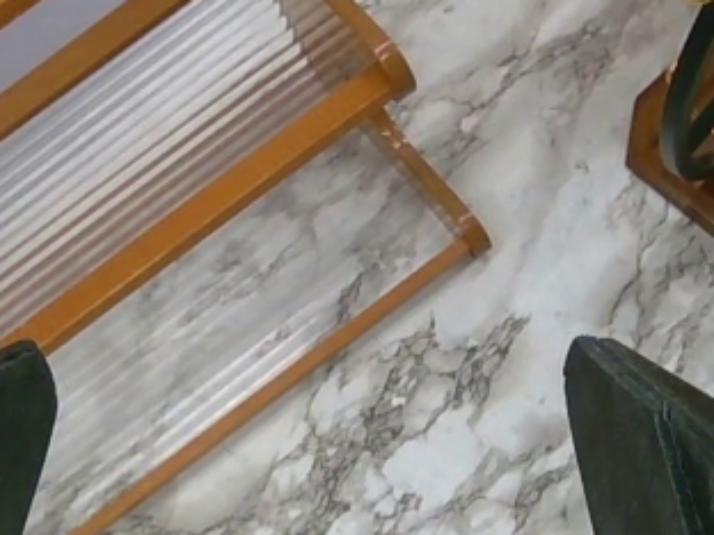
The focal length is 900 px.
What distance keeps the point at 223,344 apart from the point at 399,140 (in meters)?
0.170

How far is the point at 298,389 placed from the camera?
0.551m

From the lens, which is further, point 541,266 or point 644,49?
point 644,49

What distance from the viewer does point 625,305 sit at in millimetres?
525

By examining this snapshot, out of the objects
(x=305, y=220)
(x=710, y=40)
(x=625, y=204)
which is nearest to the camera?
(x=710, y=40)

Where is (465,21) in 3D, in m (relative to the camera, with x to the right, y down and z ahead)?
(0.075, -0.170, 0.617)

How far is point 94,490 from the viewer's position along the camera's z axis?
1.826 feet

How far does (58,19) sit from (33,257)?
0.169 meters

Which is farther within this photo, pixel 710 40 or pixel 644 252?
pixel 644 252

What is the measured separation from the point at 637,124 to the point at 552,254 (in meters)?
0.098

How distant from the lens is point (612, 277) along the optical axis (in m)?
0.532

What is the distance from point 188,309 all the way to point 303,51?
0.614 ft

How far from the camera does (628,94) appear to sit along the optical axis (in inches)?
22.49

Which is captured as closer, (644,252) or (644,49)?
(644,252)

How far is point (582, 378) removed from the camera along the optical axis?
0.143 metres

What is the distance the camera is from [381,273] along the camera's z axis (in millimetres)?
566

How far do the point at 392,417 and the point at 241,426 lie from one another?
3.54 inches

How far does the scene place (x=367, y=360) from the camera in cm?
54.9

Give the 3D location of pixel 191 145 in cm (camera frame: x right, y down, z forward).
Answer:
(-11.6, -8.6, 62.6)

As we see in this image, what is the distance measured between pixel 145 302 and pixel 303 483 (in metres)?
0.163

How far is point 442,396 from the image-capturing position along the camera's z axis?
53.0 centimetres

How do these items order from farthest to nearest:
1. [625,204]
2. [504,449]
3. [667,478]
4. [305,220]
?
[305,220]
[625,204]
[504,449]
[667,478]

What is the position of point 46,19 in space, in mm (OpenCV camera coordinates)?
(-191, -153, 545)
